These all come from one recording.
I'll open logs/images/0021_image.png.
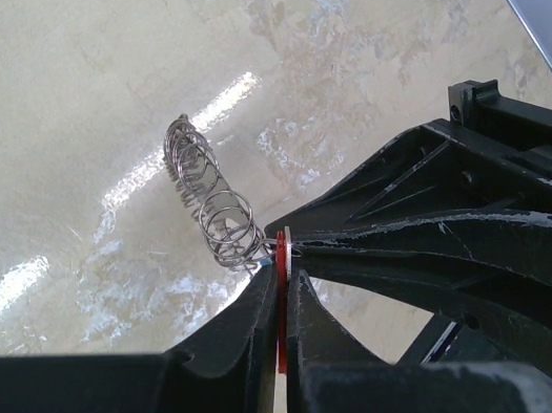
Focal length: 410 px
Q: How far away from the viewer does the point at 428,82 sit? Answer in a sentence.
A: The point at 428,82 has a depth from the camera of 47.6 cm.
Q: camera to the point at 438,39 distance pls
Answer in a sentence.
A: The distance between the lens and the point at 438,39 is 48.0 cm.
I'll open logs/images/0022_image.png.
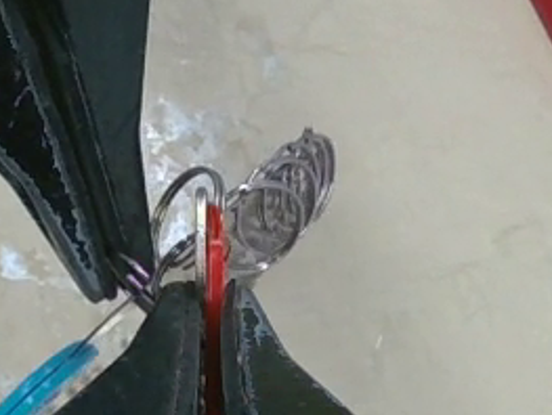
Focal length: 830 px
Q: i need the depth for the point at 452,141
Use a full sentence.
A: The camera's distance to the point at 452,141 comes out to 56.7 cm.
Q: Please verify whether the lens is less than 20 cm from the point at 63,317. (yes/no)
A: no
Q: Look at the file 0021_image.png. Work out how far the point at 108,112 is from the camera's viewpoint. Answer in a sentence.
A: Seen from the camera, the point at 108,112 lies at a depth of 37.5 cm.
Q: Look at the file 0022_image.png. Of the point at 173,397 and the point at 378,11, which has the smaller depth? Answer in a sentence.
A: Out of the point at 173,397 and the point at 378,11, closest to the camera is the point at 173,397.
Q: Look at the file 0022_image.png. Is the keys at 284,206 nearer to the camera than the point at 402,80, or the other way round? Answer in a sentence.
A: Measured from the camera, the closer of the point at 402,80 and the keys at 284,206 is the keys at 284,206.
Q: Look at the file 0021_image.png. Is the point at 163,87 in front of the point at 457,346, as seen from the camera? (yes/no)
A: yes
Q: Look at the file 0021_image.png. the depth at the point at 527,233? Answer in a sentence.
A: The estimated depth of the point at 527,233 from the camera is 10.4 cm.
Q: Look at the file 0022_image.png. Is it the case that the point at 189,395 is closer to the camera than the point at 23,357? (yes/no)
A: yes
